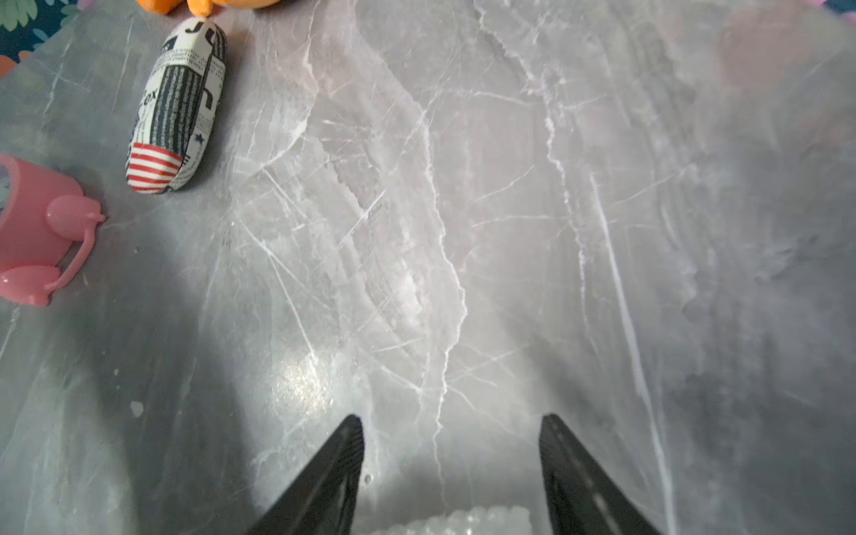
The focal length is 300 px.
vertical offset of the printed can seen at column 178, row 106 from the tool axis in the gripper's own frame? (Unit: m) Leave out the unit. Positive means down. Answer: -0.08
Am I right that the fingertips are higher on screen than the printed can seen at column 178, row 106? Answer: no
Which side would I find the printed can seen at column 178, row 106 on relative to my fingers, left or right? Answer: left
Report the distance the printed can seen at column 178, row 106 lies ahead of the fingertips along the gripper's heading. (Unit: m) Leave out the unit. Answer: 0.21
